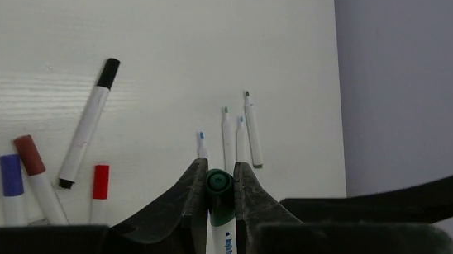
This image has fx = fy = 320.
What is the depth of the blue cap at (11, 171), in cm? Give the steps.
True size ≈ 3.0 cm
Edge pixels: (9, 155), (14, 195)
Apparent size = √((14 - 9)² + (195 - 155)²) = 40 px
Distance from the camera = focal length · true size / apparent size = 320 · 3.0 / 40 = 24.0 cm
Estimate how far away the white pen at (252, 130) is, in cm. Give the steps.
True size ≈ 11.0 cm
Edge pixels: (246, 91), (258, 167)
Apparent size = √((258 - 246)² + (167 - 91)²) = 77 px
Distance from the camera = focal length · true size / apparent size = 320 · 11.0 / 77 = 45.7 cm
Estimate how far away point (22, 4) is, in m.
0.25
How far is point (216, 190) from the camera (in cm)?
13.2
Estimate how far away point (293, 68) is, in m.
0.56
